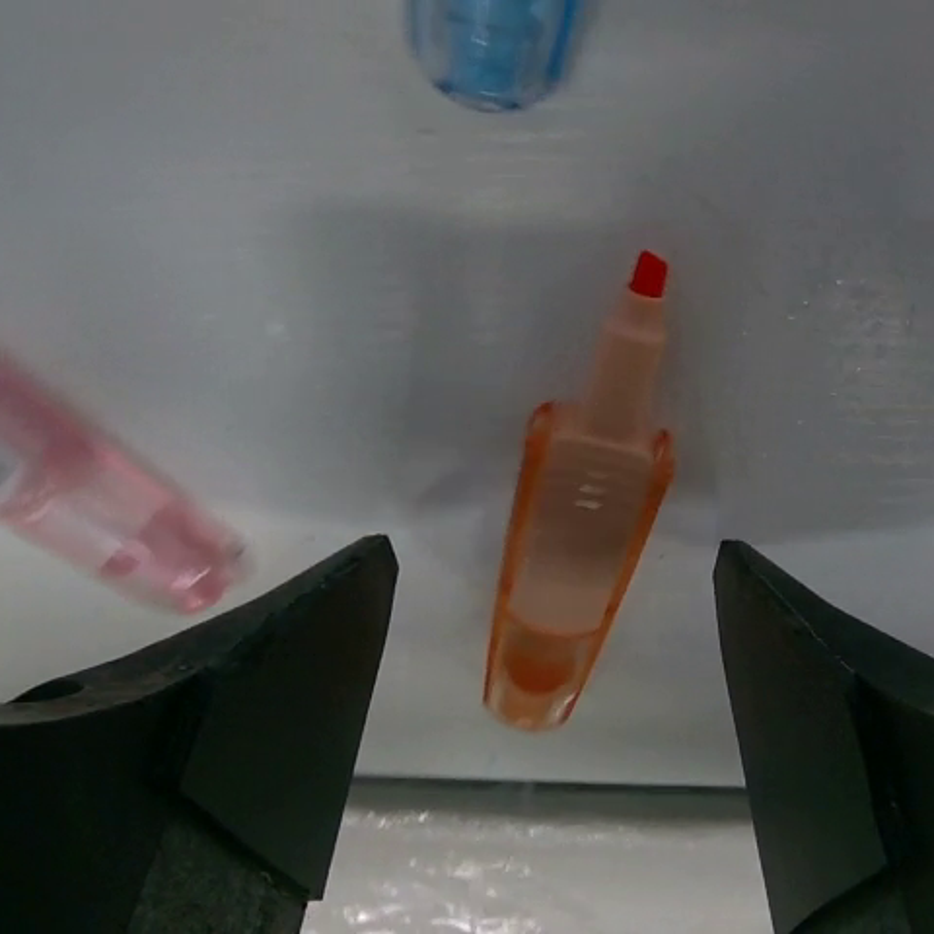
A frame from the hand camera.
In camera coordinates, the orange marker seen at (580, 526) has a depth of 14.1 cm.
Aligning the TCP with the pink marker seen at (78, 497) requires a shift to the left.
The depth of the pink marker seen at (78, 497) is 14.9 cm.
